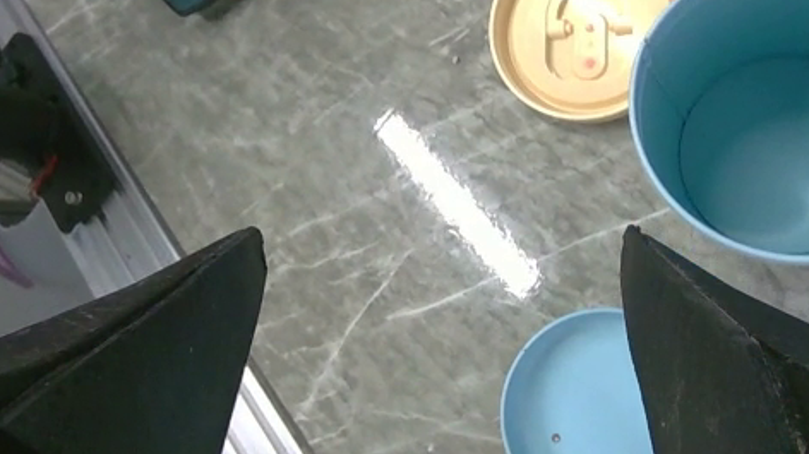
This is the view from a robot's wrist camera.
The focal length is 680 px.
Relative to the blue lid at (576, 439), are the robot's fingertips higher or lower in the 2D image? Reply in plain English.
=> In the 2D image, the robot's fingertips appear higher than the blue lid at (576, 439).
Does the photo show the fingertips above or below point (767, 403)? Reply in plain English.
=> In the photo, the fingertips are above point (767, 403).
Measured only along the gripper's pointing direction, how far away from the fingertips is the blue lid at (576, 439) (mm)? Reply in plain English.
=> The blue lid at (576, 439): 38 mm.
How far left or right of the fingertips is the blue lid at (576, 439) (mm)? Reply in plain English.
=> Something like 68 mm to the right.
